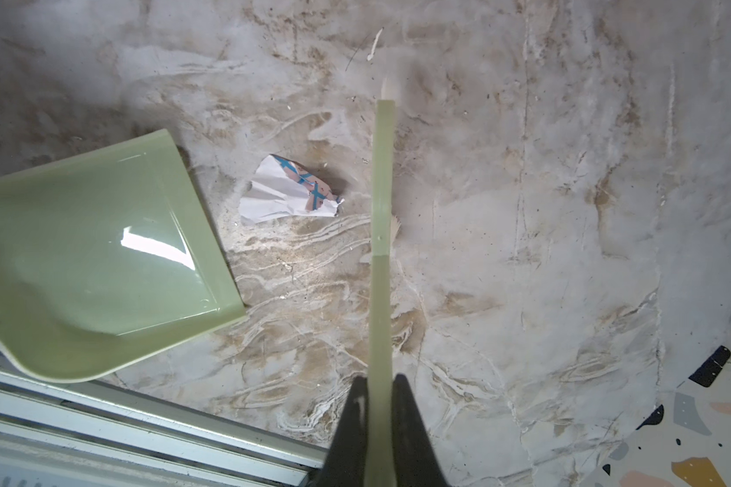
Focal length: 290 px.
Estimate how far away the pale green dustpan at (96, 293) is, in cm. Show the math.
Physical span ~ 12.8 cm
Edges: (54, 162), (121, 368)
Apparent span = sqrt((121 - 54)**2 + (368 - 162)**2) = 217 px
Distance from the camera = focal length * physical span / apparent span = 290 * 12.8 / 217 = 17.1 cm
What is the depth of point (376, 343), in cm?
9.8
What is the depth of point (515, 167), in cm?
22.4
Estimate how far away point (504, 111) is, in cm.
20.8
